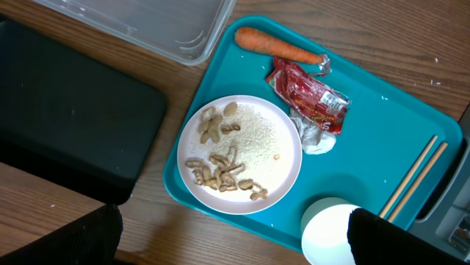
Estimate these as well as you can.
The lateral offset of the teal tray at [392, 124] from the gripper fingertips is 9.9 inches right.
From the current fingertip position, the carrot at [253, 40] is reached by moving 1.0 inches right, 1.7 inches up and 10.6 inches forward.
The red wrapper is located 11.3 inches from the end effector's fingertips.
Going by the hand-eye camera, the hand must shift toward the small white bowl at [325, 218] down.
Relative to the jaws, the side-to-side position of the small white bowl at [325, 218] is 5.9 inches right.
